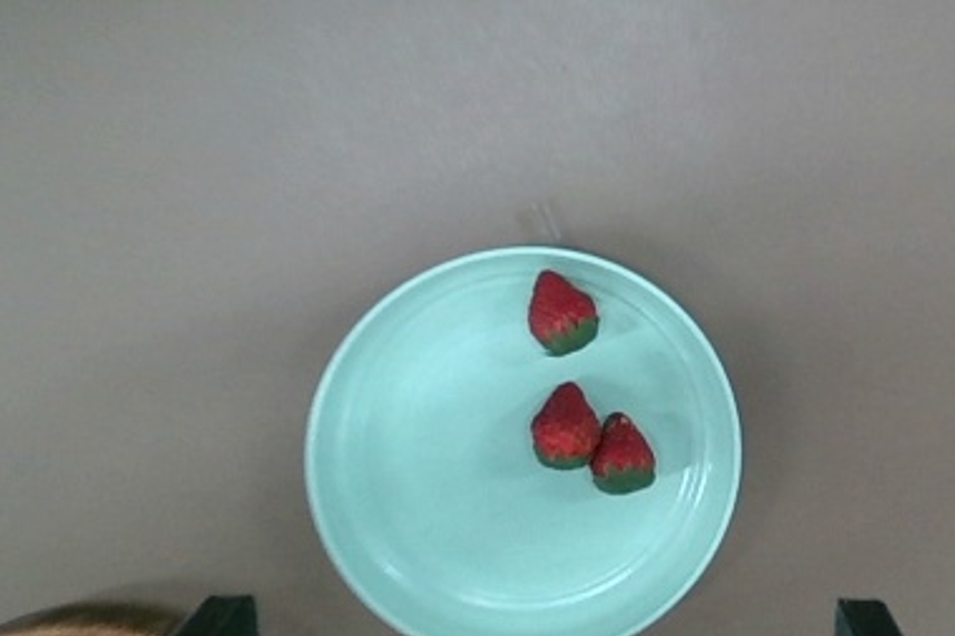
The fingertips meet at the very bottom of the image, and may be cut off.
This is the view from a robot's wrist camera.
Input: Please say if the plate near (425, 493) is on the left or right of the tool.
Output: To center on the plate near (425, 493), the arm must translate left.
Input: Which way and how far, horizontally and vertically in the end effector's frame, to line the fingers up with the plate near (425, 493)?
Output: To line the gripper up with the plate near (425, 493) in its own frame, it should move 7.9 centimeters to the left and 7.9 centimeters down.
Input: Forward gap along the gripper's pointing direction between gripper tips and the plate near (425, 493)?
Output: In the gripper's forward direction, the gap from the tips to the plate near (425, 493) measures 29.5 centimeters.
